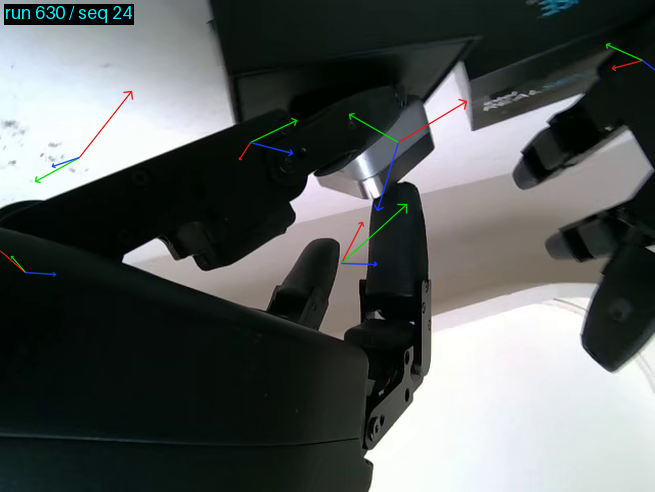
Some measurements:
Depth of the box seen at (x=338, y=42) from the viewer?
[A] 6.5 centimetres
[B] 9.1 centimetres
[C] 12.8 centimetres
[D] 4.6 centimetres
C
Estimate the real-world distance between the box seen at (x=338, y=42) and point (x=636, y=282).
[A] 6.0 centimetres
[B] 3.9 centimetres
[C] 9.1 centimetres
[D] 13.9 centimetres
D
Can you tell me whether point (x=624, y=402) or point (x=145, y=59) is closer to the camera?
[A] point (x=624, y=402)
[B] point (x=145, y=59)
B
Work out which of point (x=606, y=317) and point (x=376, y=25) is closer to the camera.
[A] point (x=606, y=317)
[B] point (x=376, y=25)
B
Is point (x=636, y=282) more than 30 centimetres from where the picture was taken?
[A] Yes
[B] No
B
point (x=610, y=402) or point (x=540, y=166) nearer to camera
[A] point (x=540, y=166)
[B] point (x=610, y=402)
A
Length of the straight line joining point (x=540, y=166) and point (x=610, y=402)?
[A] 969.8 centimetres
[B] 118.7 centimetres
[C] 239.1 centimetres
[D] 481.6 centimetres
B
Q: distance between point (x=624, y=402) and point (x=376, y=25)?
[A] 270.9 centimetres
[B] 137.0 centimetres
B
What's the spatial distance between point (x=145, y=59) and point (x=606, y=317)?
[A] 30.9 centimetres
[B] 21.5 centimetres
B
